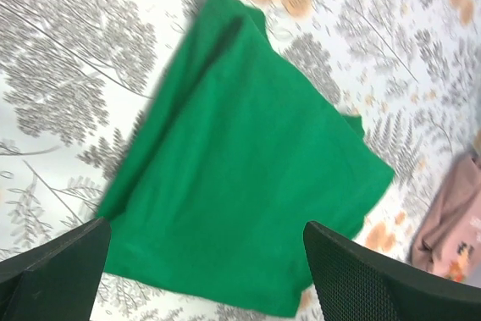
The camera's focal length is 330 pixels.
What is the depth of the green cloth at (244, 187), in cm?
28.8
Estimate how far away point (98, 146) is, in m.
0.226
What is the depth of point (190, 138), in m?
0.247
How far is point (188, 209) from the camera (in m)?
0.267
